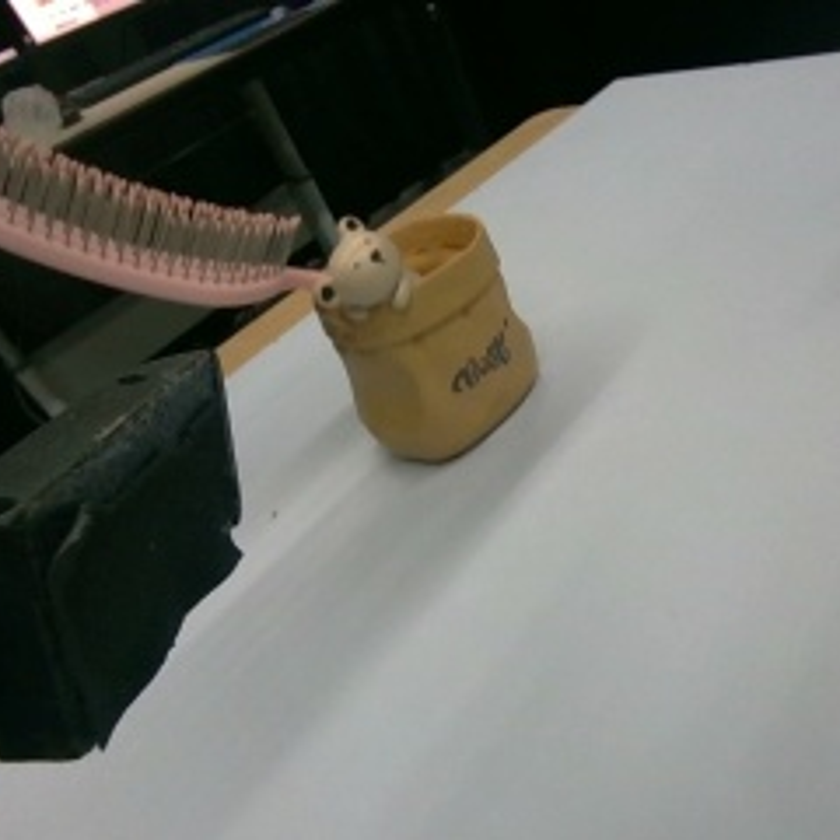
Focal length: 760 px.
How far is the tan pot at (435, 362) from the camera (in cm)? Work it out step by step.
Actual size ≈ 7.2 cm
Edges: (343, 360), (505, 294)
Size in pixels = √((505 - 343)² + (360 - 294)²) = 175 px
Depth = focal length · actual size / size in pixels = 760 · 7.2 / 175 = 31.3 cm
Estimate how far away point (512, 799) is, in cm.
20.3
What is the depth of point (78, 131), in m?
1.083
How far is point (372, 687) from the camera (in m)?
0.247
